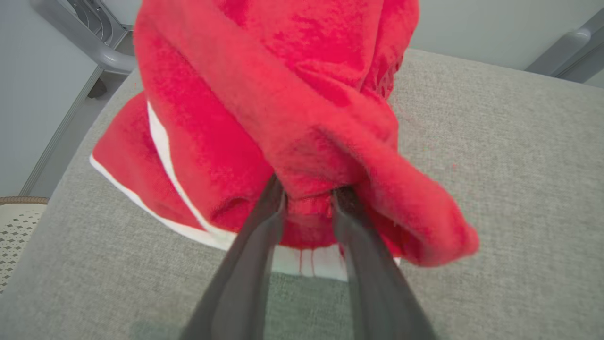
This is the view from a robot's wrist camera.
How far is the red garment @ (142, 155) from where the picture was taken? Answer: 11.3 cm
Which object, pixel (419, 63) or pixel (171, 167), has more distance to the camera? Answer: pixel (419, 63)
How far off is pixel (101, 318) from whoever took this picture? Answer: 10.1 cm
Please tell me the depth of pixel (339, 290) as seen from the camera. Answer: 9.7 cm
